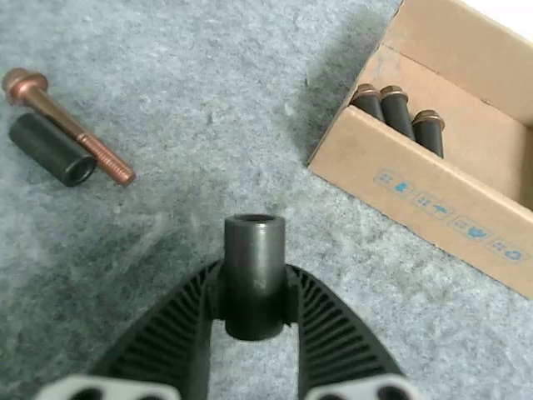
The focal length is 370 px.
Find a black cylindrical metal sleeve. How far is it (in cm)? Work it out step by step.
Pixel: (32, 132)
Opposite edges: (40, 163), (64, 133)
Apparent size = sqrt((64 - 40)^2 + (163 - 133)^2) = 38 px
Real size ≈ 1.7 cm
Depth = focal length * real size / apparent size = 370 * 1.7 / 38 = 16.6 cm
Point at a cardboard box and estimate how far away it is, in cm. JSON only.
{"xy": [463, 67], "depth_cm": 27.6}
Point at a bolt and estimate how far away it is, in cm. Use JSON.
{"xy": [25, 87], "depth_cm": 17.4}
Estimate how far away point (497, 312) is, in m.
0.202
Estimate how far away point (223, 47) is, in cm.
23.9
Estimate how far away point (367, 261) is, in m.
0.194
